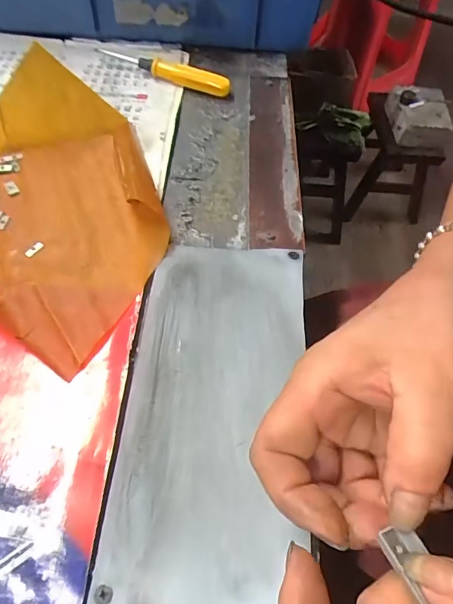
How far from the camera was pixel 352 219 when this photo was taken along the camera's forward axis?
1.278m

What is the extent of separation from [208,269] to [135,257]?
0.048 m

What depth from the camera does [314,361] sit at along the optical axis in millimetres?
180

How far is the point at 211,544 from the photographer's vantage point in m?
0.196

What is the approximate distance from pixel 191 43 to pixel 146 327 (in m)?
0.315

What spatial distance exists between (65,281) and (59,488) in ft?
0.397

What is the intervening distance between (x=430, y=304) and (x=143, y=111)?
29.3 centimetres

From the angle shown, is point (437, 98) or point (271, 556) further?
point (437, 98)

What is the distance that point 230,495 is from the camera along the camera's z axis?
207 mm

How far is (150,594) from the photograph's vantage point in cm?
18.5

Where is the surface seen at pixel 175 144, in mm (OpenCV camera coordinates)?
(-40, -125, 353)

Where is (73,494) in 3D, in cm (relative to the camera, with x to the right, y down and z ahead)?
(-7.2, 9.1, 21.0)

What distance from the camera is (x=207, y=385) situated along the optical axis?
236 millimetres

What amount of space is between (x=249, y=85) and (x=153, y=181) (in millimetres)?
156

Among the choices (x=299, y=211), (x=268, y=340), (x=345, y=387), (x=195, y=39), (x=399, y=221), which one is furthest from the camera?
(x=399, y=221)

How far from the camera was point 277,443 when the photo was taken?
17.3 cm

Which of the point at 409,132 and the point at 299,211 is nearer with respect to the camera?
the point at 299,211

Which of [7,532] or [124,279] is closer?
[7,532]

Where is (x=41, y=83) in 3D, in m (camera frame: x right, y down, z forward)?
(-0.135, -0.159, 0.324)

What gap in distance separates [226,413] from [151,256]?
11.1 cm

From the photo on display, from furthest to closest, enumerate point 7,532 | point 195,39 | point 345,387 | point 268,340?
point 195,39
point 268,340
point 7,532
point 345,387

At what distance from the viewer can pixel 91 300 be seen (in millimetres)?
267

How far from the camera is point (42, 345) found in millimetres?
249
